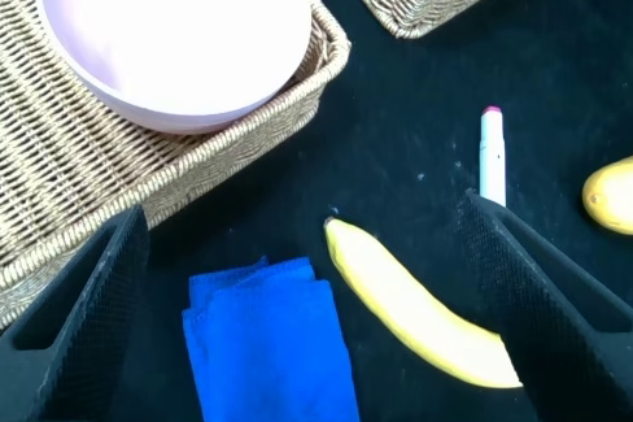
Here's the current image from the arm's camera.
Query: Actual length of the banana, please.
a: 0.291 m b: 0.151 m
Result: b: 0.151 m
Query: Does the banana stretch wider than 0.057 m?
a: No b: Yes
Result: a: No
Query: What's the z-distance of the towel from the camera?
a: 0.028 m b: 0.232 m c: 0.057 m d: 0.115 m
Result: b: 0.232 m
